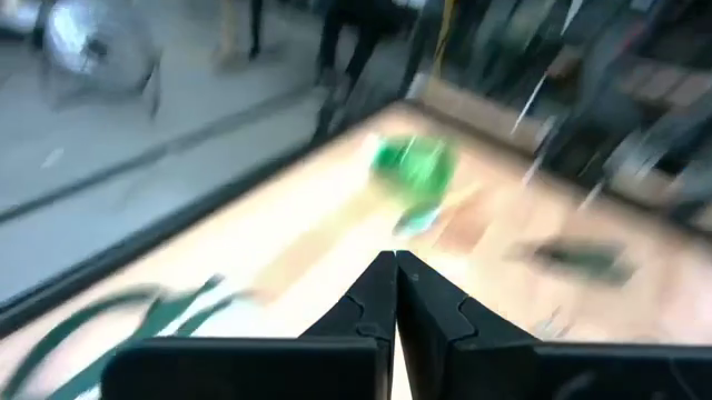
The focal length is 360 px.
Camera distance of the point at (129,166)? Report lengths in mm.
Roughly 1724 millimeters from the viewpoint.
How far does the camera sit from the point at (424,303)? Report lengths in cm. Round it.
About 7 centimeters from the camera.
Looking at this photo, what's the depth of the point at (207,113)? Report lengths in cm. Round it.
Looks like 218 centimeters.
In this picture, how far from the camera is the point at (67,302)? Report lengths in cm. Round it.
Looks like 33 centimeters.
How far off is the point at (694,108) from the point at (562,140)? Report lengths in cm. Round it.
My estimate is 43 centimeters.
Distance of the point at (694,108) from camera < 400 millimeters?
yep
